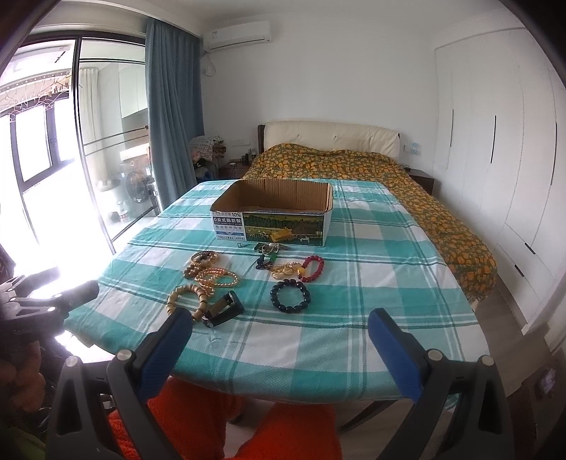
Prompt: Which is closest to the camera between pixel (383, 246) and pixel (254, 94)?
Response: pixel (383, 246)

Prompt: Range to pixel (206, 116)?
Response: approximately 8.1 feet

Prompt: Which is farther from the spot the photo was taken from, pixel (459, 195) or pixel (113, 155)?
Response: pixel (113, 155)

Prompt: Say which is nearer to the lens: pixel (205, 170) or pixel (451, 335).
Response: pixel (451, 335)

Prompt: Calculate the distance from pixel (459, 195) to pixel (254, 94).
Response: approximately 9.1 feet

